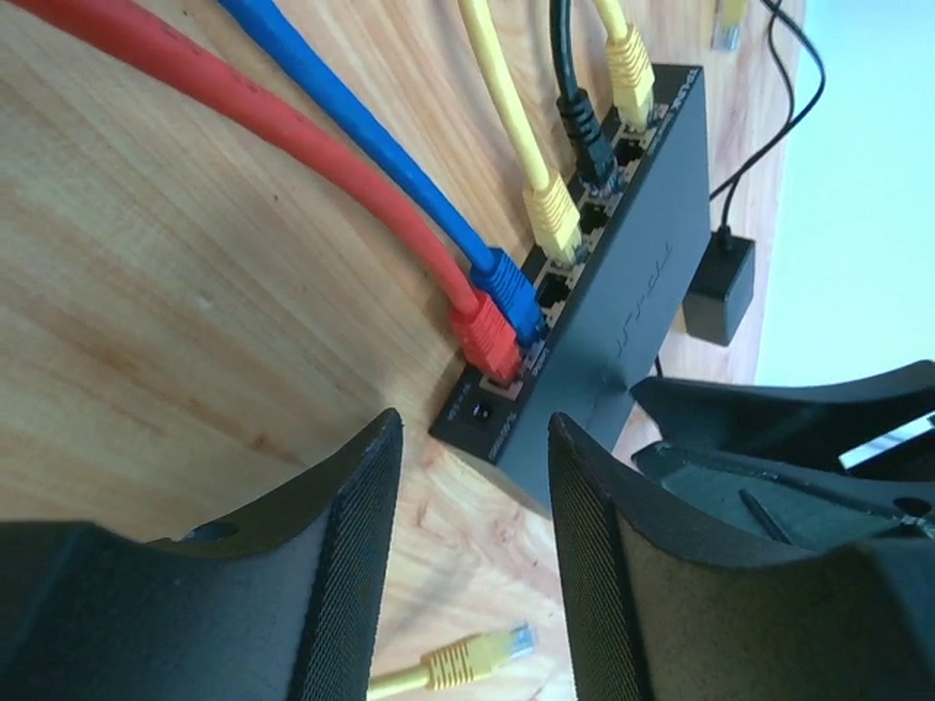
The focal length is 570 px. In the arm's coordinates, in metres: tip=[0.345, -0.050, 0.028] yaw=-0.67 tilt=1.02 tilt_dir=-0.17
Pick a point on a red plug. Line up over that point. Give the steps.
Red plug: pixel (485, 335)
Going straight down, the gripper lands at: (410, 407)
Gap right in the picture ≈ 0.011 m
Gap up in the picture ≈ 0.023 m
Picture right, in the arm's axes = (cos(yaw), sin(yaw)) = (cos(-0.67), sin(-0.67)) = (0.784, -0.621)
Picture up, in the arm's axes = (-sin(yaw), cos(yaw)) = (0.621, 0.784)
Move = gap right × picture right + gap up × picture up = 0.011 × (0.784, -0.621) + 0.023 × (0.621, 0.784) = (0.023, 0.011) m
Target = tip + move = (0.345, -0.050) + (0.023, 0.011) = (0.368, -0.039) m
Distance to move = √(0.023² + 0.011²) = 0.025 m
Already lined up (within 0.02 m)? 0.025 ≥ 0.02, so no
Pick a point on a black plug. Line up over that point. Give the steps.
Black plug: pixel (719, 298)
Going straight down, the gripper lands at: (410, 407)
Gap right in the picture ≈ 0.246 m
Gap up in the picture ≈ -0.031 m (as if seen from straight overhead; perspective puts the point's pixel above the landing spot)
Picture right, in the arm's axes = (cos(yaw), sin(yaw)) = (cos(-0.67), sin(-0.67)) = (0.784, -0.621)
Picture up, in the arm's axes = (-sin(yaw), cos(yaw)) = (0.621, 0.784)
Move = gap right × picture right + gap up × picture up = 0.246 × (0.784, -0.621) + (-0.031) × (0.621, 0.784) = (0.174, -0.177) m
Target = tip + move = (0.345, -0.050) + (0.174, -0.177) = (0.519, -0.227) m
Distance to move = √(0.174² + (-0.177)²) = 0.248 m
Already lined up (within 0.02 m)? 0.248 ≥ 0.02, so no
